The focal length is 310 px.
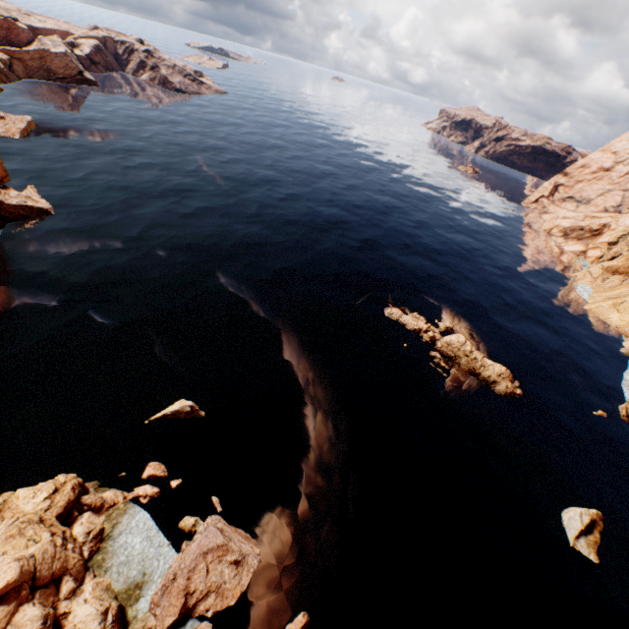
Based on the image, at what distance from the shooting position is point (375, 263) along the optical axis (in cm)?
5100

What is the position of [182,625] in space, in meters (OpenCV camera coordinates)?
(-7.01, 16.49, 16.67)

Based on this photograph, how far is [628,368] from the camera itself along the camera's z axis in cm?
4441

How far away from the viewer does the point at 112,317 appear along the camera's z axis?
1230 inches

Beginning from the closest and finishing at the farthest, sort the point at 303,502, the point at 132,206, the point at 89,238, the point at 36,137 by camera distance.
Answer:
the point at 303,502 < the point at 89,238 < the point at 132,206 < the point at 36,137

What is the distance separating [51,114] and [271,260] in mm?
67977

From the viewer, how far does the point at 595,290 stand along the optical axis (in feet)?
197

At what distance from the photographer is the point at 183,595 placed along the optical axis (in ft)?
55.6

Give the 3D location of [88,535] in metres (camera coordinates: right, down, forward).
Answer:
(-12.80, 12.52, 17.84)

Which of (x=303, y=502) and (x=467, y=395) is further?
(x=467, y=395)

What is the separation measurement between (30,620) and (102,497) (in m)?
7.49

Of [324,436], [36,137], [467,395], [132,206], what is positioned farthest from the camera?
[36,137]

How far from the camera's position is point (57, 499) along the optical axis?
1808 centimetres

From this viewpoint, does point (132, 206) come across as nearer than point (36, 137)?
Yes

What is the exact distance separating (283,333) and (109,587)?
2308cm

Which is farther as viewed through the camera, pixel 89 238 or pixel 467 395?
pixel 89 238

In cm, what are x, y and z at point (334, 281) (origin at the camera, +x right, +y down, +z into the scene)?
(286, -467, 4462)

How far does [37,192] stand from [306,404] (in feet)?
162

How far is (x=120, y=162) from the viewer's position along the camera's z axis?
5866cm

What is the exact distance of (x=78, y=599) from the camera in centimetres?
1500

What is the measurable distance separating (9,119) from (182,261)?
53.3 meters

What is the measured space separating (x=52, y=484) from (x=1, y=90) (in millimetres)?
100799

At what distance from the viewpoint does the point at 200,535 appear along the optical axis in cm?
1859
